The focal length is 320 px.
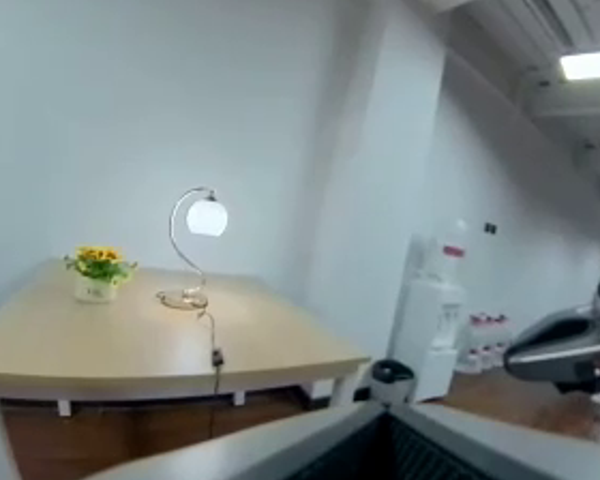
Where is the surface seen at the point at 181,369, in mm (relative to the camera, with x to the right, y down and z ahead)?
(-256, 270, 654)

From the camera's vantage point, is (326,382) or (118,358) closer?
(118,358)

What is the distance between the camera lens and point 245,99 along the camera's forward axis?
1.529m

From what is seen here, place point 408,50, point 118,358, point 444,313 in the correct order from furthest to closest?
point 444,313, point 408,50, point 118,358

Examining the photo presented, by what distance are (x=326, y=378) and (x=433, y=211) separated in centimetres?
189.0

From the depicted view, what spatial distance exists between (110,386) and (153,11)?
149.6 centimetres

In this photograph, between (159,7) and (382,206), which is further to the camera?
(382,206)

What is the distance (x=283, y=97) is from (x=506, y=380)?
289.1cm

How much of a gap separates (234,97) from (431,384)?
2.093 metres

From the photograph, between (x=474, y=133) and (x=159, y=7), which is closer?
(x=159, y=7)

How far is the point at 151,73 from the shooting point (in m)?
1.322

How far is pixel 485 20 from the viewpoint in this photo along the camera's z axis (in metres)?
2.063

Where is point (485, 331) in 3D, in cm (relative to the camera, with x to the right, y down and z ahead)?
(165.6, 83.9, 255.3)

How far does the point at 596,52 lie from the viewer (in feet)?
3.812

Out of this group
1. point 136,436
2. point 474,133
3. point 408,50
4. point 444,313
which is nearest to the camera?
point 136,436

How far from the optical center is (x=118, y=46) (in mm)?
1235

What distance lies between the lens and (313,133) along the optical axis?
67.72 inches

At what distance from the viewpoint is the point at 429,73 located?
5.751 ft

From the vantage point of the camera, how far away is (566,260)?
3.777m

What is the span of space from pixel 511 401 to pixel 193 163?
2709 mm

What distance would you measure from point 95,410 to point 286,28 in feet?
6.886

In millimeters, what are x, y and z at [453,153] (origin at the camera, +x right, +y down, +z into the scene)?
(1201, -707, 2338)

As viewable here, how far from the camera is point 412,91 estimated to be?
1.716 m
